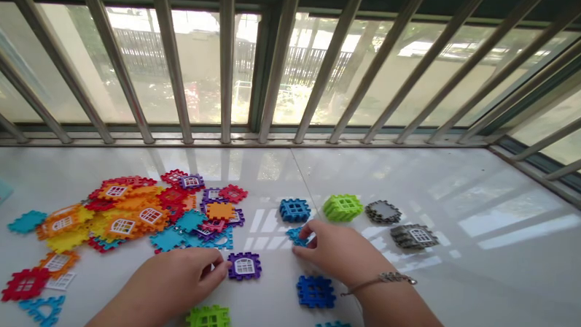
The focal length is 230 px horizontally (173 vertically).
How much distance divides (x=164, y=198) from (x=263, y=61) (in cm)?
43.3

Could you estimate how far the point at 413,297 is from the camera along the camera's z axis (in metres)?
0.239

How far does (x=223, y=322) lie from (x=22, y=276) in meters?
0.311

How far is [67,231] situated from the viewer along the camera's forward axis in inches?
11.11

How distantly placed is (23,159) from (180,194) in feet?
1.447

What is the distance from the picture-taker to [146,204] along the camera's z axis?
350mm

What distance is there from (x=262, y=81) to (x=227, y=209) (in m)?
0.396

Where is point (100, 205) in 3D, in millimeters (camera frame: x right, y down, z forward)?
(-338, 96, 334)

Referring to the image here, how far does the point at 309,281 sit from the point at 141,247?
28.0 cm

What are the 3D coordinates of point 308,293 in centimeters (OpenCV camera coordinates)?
(2.8, 25.0, 31.0)

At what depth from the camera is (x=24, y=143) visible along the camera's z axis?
0.455m

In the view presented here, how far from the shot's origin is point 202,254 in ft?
0.817

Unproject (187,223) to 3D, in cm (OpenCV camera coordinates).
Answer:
(-18.2, 14.0, 36.0)

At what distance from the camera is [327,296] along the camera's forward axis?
31.3cm

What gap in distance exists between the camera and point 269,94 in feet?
1.733

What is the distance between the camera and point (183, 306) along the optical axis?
0.669 feet

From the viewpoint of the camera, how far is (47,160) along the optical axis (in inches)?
18.13
